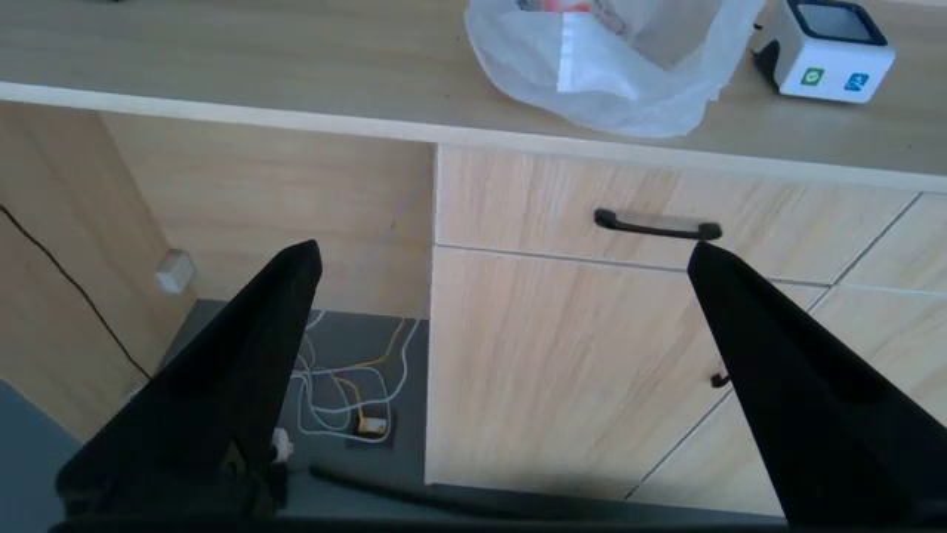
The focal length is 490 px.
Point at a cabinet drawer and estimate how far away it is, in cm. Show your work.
Location: (577, 363)
Edges: (429, 364), (724, 391)
Span in the image = √((724 − 429)² + (391 − 364)²) = 296 px
True span ≈ 44.3 cm
Distance = focal length × true span / span in the image = 490 × 44.3 / 296 = 73.3 cm
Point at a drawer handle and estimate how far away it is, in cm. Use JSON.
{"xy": [610, 216], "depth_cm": 48.7}
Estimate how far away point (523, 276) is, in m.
0.567
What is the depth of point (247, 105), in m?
0.426
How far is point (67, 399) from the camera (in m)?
1.049
